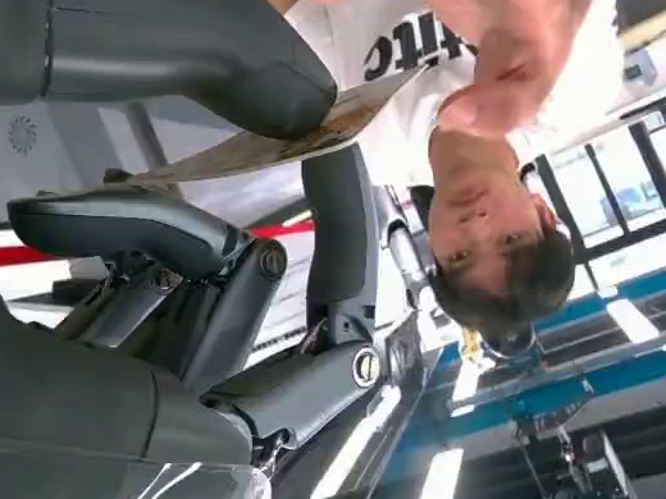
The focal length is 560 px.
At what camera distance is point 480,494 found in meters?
3.256

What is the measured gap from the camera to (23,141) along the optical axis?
1384 mm

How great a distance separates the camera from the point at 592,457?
1964 mm

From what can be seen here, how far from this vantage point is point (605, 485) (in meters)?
1.917

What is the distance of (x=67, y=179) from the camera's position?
4.449 ft

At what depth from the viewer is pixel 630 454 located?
10.116 ft

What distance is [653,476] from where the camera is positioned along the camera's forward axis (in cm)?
307.1
